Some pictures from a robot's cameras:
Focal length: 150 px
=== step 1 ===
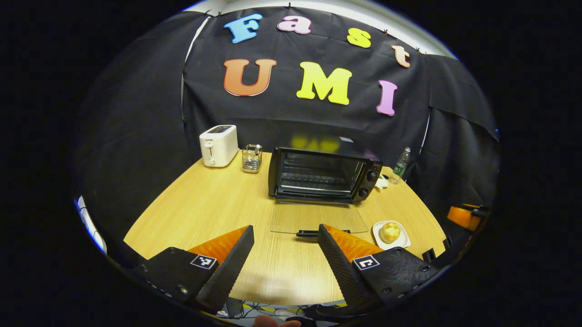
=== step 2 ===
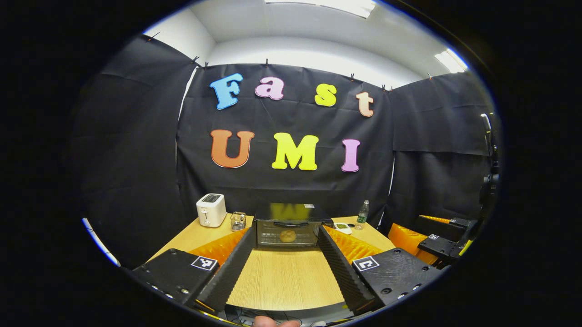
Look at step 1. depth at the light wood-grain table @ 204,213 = 12.9 inches
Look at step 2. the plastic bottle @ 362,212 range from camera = 27.7 inches
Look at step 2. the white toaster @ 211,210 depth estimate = 23.8 inches
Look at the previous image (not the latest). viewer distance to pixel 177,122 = 23.6 inches
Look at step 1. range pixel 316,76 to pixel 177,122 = 34.1 inches
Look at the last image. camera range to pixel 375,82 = 39.3 inches
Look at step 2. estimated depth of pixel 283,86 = 37.7 inches
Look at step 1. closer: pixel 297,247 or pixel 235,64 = pixel 297,247
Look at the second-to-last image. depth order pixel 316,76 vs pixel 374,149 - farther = pixel 374,149
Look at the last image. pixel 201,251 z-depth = 3.0 inches
